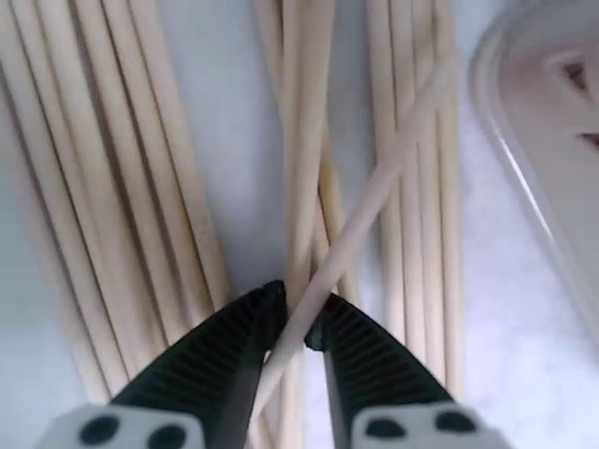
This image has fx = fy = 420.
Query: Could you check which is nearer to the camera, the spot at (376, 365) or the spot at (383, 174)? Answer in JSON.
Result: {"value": "spot at (376, 365)"}
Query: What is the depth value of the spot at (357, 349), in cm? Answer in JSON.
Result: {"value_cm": 10.0}
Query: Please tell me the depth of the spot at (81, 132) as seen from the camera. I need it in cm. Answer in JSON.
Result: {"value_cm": 11.3}
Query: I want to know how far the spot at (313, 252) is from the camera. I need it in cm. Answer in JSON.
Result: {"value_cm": 13.1}
